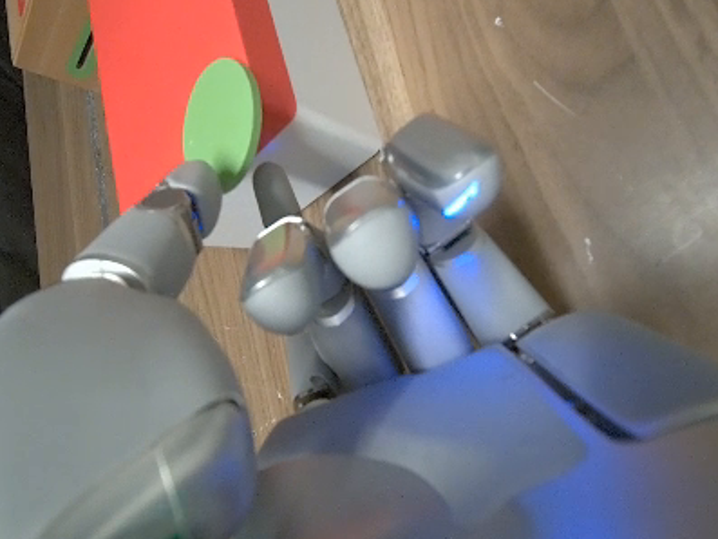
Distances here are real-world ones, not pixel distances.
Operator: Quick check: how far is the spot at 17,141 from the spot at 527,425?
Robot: roughly 797 millimeters
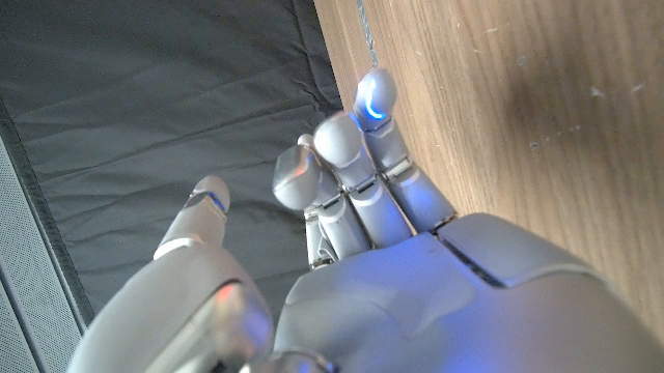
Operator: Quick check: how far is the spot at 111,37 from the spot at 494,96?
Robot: roughly 772 millimeters
